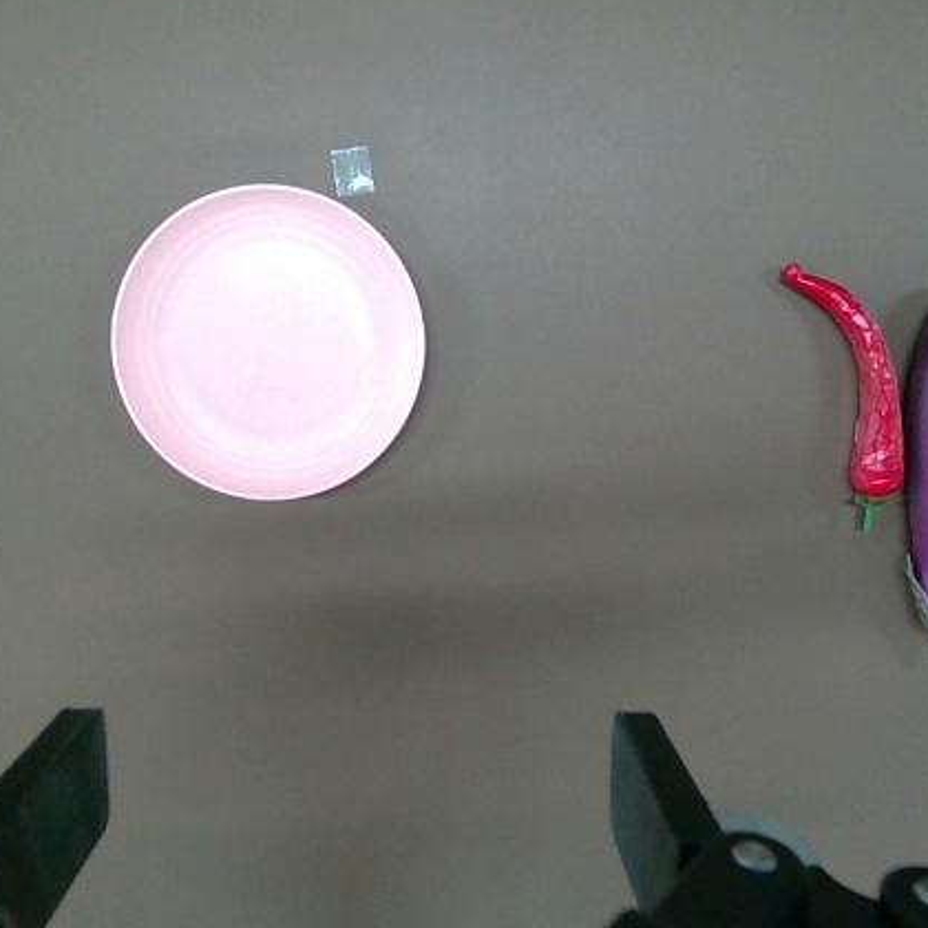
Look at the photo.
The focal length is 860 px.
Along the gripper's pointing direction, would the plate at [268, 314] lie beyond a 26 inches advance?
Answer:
no
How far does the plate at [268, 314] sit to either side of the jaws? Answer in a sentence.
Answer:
Centering the tool tip on the plate at [268, 314] calls for a sideways translation of 0.085 meters left.
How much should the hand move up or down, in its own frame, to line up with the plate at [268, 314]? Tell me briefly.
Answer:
The gripper should go 0.087 meters up.
